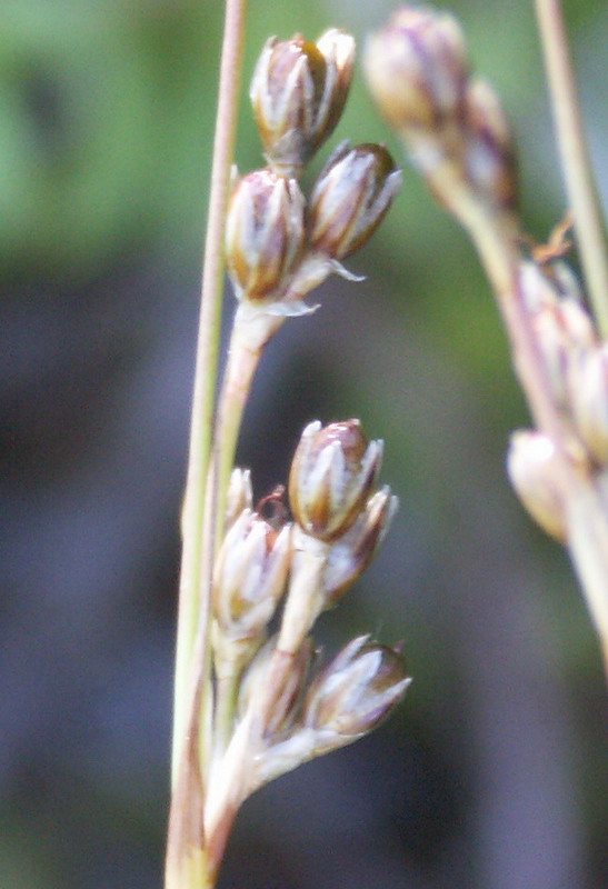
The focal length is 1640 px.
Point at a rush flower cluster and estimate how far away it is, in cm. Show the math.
Location: (299, 590)
Edges: (212, 833), (336, 423)
Size in pixels = √((336 − 212)² + (833 − 423)²) = 428 px
True size ≈ 1.3 cm
Distance = focal length × true size / size in pixels = 1640 × 1.3 / 428 = 5.0 cm
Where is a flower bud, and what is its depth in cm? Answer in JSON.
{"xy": [556, 325], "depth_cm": 4.3}
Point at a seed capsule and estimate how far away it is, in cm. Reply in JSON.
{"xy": [300, 95], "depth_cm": 4.8}
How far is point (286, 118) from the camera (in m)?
0.05
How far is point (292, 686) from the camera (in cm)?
4.9
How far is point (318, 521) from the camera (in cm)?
4.8
